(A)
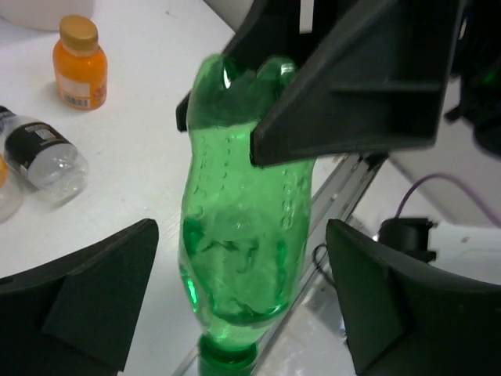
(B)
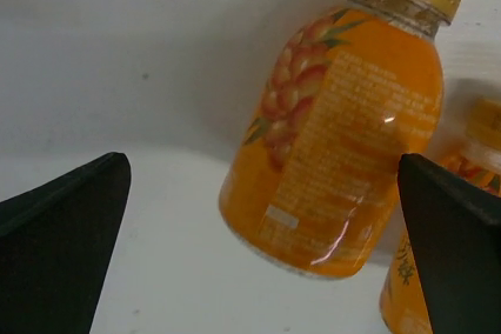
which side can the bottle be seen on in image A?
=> left
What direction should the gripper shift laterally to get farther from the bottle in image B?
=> left
